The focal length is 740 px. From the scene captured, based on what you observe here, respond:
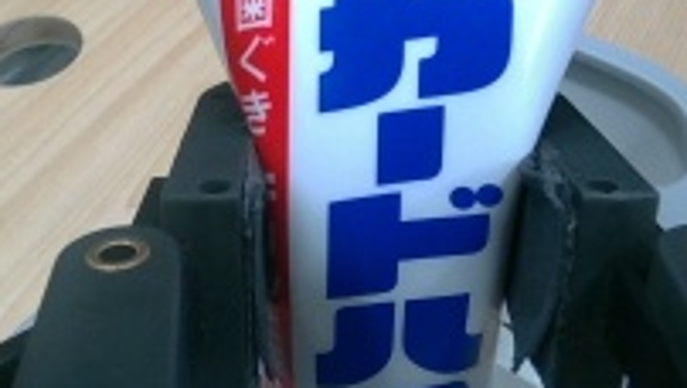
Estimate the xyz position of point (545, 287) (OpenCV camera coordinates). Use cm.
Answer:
(2.3, 1.1, 8.7)

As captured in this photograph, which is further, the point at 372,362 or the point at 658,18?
the point at 658,18

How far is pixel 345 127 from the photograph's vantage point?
3.37 inches

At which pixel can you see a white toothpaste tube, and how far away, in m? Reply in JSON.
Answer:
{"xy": [403, 79], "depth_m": 0.083}

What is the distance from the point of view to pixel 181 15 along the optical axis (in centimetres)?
33.9

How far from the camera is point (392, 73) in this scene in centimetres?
8.3

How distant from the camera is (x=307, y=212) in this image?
0.298 ft

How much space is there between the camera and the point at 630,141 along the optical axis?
148 mm

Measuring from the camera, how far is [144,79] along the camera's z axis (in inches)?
12.26

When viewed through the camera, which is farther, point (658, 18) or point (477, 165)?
point (658, 18)

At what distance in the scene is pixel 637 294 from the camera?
7.9cm

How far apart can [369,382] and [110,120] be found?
8.87 inches

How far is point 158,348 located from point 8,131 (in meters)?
0.263

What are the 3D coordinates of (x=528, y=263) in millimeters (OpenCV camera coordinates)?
(23, 8, 92)

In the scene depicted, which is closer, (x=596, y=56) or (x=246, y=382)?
(x=246, y=382)

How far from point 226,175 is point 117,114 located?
9.14 inches

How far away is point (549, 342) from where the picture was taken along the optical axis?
0.288 ft
